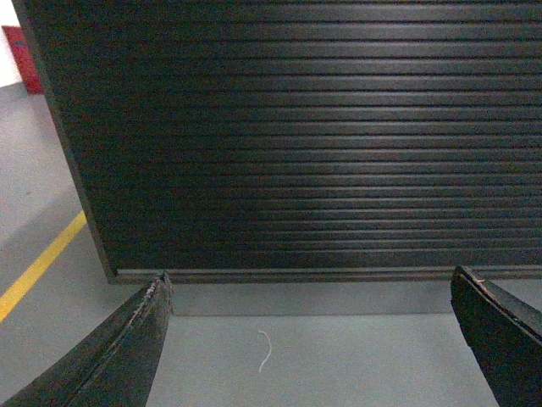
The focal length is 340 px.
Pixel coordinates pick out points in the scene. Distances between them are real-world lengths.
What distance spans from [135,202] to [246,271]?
251mm

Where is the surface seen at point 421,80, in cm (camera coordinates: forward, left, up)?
(51.1, -21.4, 19.5)

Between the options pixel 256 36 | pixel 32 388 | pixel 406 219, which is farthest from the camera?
pixel 406 219

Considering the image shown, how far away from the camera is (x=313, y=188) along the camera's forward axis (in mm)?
594

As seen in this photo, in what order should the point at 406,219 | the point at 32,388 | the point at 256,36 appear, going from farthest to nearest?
the point at 406,219 → the point at 256,36 → the point at 32,388

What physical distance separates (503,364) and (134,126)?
56.9 centimetres

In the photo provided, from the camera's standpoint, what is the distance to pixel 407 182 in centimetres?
59.0

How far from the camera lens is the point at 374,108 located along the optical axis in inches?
20.89

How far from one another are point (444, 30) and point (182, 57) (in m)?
0.37

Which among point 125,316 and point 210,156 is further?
point 210,156

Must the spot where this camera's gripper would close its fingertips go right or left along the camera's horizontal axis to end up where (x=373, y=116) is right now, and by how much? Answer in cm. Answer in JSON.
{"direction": "right", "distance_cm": 14.0}

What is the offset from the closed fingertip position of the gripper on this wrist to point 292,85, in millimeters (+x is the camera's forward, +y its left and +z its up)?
(415, -12, 212)

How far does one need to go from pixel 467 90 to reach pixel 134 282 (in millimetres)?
694

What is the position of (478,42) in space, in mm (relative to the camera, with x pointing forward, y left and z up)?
(485, -285, 240)

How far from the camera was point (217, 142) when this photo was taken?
556 mm

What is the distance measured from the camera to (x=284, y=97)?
1.717ft

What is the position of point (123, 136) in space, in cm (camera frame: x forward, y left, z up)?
(55.0, 25.2, 12.0)

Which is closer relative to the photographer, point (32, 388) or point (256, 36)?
point (32, 388)

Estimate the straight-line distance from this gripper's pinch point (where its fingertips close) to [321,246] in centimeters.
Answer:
56.6

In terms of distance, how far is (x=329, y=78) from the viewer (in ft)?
1.68

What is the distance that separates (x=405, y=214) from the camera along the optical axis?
0.62 meters

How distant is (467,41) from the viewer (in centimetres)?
48.4

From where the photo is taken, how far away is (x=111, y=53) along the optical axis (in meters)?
0.49

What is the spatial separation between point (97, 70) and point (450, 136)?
553 millimetres

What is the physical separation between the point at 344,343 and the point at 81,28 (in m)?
0.72

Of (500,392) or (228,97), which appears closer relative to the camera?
(500,392)

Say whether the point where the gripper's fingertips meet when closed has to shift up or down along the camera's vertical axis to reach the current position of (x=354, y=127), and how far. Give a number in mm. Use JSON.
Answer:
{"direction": "up", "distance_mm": 155}
